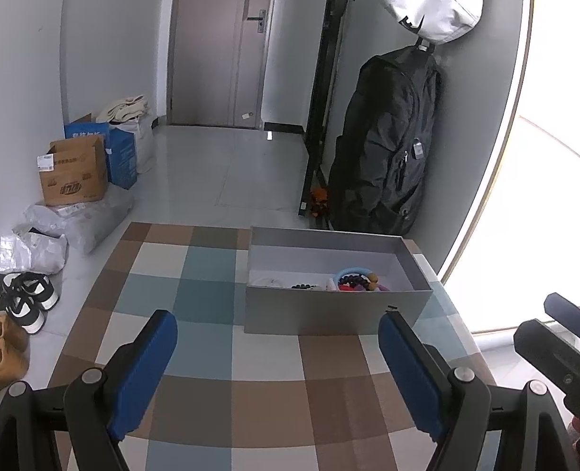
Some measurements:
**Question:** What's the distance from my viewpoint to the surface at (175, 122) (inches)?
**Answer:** The depth is 92.3 in.

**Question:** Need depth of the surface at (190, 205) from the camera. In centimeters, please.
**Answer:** I'd estimate 126.5 cm.

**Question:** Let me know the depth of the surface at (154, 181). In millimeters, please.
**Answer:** 1404 mm, roughly.

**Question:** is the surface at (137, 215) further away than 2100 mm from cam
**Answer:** no

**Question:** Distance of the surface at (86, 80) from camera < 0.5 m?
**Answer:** no

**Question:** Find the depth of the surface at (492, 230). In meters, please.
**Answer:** About 0.468 m.

